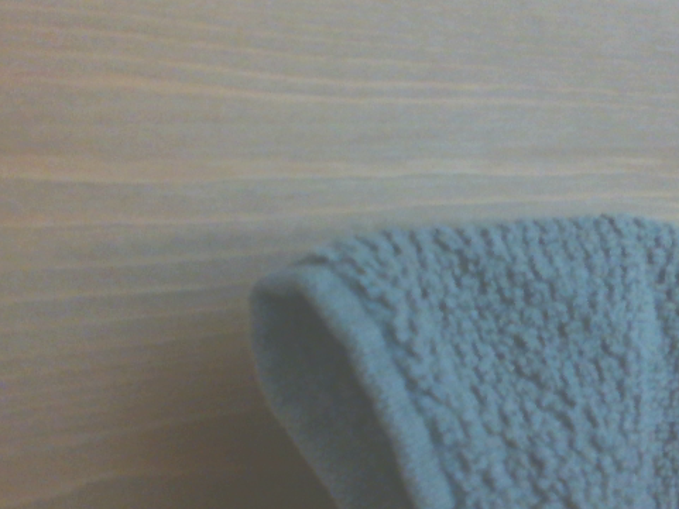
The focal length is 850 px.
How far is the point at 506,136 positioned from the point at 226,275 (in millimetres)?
79

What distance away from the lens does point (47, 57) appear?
145mm

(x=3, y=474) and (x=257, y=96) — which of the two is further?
(x=257, y=96)

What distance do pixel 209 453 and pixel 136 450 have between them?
13 millimetres

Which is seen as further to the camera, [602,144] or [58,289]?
[602,144]

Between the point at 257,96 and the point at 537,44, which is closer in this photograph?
the point at 257,96

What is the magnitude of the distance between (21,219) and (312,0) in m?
0.075

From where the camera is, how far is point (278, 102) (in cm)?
16.8

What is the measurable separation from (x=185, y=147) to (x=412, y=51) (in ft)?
0.195

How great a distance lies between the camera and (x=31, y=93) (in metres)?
0.143

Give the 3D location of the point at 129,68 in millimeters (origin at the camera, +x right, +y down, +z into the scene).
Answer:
(-37, -33, 153)

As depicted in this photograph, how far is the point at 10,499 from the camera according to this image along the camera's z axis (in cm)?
13.0

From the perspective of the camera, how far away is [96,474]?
13.7cm

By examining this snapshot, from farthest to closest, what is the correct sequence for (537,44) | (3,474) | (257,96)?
(537,44), (257,96), (3,474)

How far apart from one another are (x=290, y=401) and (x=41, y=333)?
41mm

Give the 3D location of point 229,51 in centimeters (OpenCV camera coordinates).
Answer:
(-2.1, -3.8, 16.4)

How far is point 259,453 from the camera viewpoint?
0.498 ft

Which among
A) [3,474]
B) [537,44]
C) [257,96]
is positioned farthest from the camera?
[537,44]

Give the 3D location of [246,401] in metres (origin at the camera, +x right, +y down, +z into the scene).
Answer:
(-0.017, 0.026, 0.152)

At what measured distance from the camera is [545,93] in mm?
207

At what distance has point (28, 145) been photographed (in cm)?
14.1

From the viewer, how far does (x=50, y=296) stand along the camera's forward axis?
13.8 centimetres

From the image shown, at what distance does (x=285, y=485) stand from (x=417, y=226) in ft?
0.200
